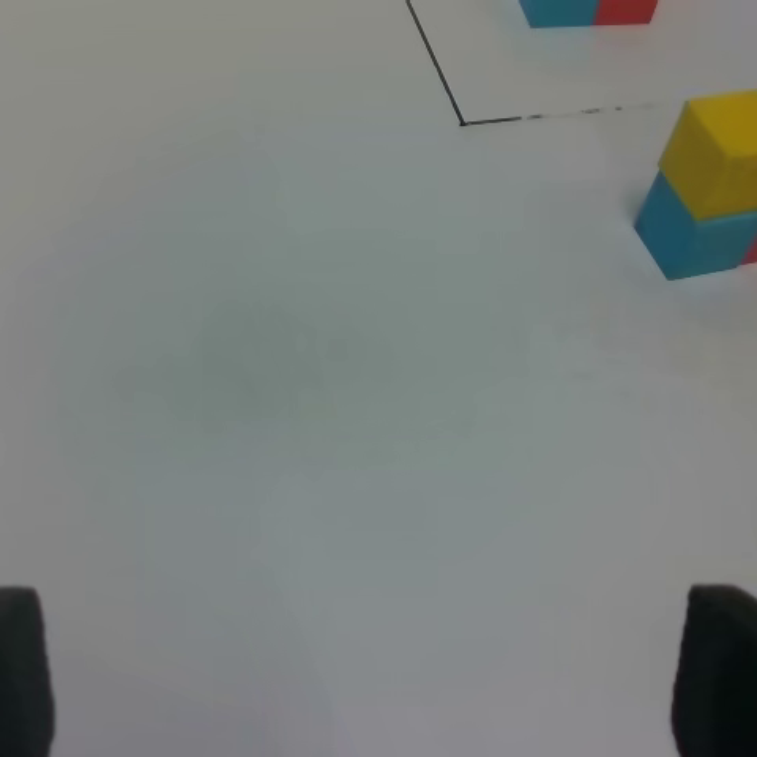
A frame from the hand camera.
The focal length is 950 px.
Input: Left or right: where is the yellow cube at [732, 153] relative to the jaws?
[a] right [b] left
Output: a
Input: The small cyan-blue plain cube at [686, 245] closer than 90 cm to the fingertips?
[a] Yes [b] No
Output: a
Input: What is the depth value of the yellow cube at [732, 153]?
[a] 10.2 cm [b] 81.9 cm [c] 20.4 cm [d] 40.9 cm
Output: d
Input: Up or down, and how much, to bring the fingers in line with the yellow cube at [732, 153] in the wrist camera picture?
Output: Up by 0.6 cm.
